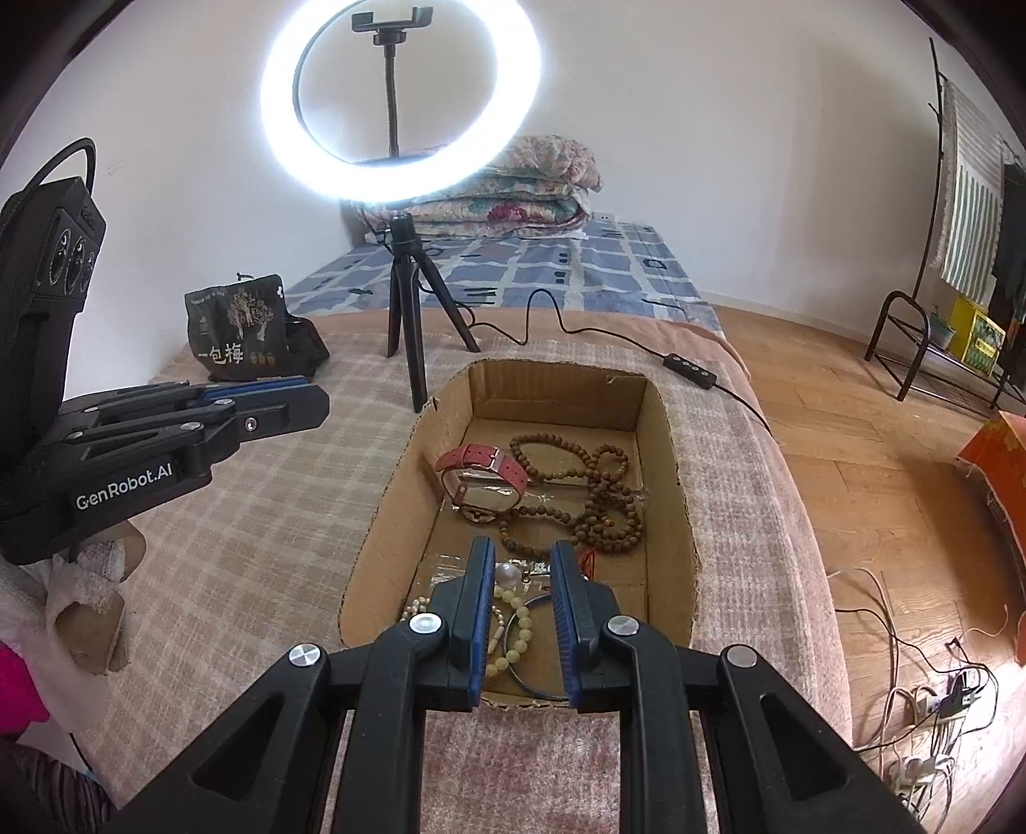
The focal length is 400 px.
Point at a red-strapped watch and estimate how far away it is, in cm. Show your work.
Position in the image: (482, 479)
Edges: (466, 444), (502, 512)
Apparent size = √((502 − 466)² + (512 − 444)²) = 77 px
Real size ≈ 5.5 cm
Distance = focal length × real size / apparent size = 400 × 5.5 / 77 = 28.6 cm
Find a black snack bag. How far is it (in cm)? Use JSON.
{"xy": [243, 334], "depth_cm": 42.0}
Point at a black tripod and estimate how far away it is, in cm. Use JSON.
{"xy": [408, 247], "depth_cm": 35.3}
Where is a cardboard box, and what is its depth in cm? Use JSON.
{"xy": [418, 539], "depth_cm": 26.0}
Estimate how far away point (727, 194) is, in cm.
117.4
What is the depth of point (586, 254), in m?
0.896
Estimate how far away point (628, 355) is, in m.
0.471
